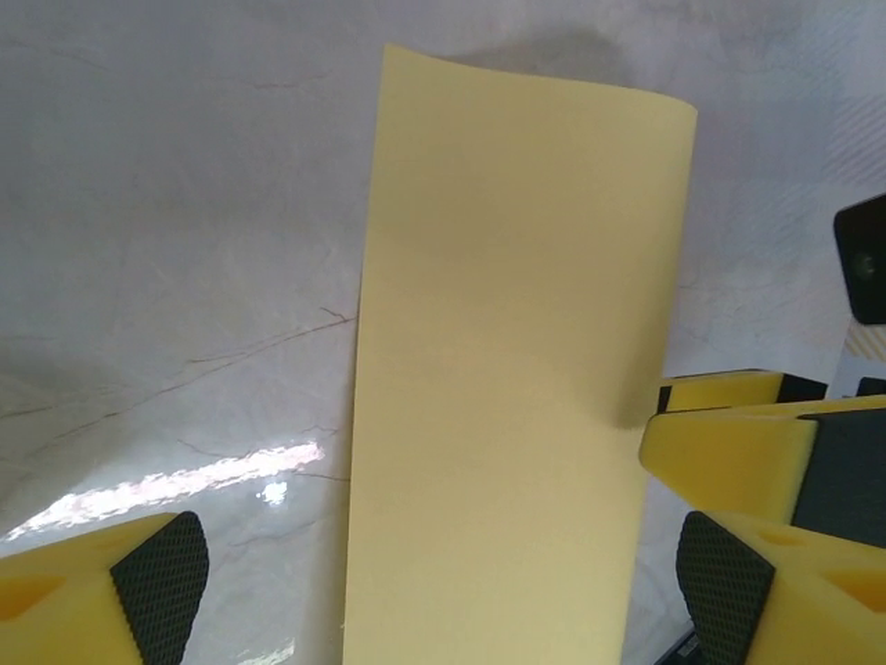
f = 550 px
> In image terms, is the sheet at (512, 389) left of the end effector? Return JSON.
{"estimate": false}
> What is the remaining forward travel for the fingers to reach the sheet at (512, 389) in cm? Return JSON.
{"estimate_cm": 6.9}
